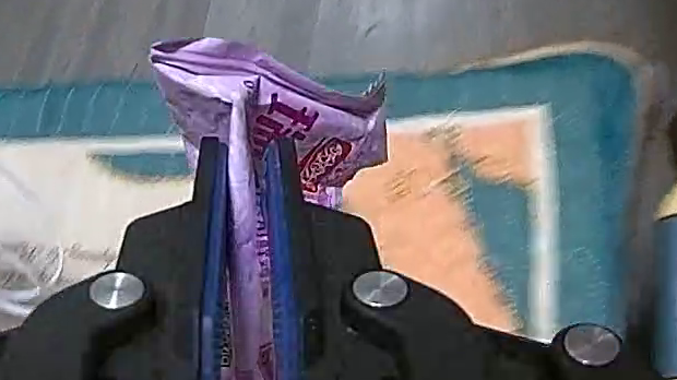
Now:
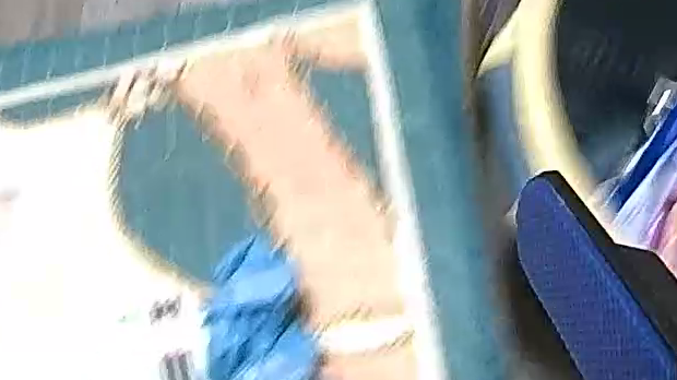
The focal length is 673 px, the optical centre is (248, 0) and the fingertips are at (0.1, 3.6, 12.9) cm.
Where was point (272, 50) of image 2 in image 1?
[430, 144]
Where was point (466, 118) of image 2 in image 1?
[629, 259]
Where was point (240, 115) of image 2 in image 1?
[382, 217]
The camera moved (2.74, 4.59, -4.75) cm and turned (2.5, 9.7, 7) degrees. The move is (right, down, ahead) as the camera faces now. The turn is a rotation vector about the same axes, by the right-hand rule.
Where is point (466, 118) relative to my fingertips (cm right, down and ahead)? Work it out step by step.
In image 1: (629, 259)
Lens distortion: too large to triangulate
Depth ≈ 30.2 cm
Right of the camera ≈ 10.3 cm
Down from the camera ≈ 5.6 cm
From the fingertips = (right, down, depth) − fingertips = (10.3, 5.6, 30.2) − (0.1, 3.6, 12.9) = (10.2, 2.0, 17.3) cm
Would closing now pinch that exact spot? no
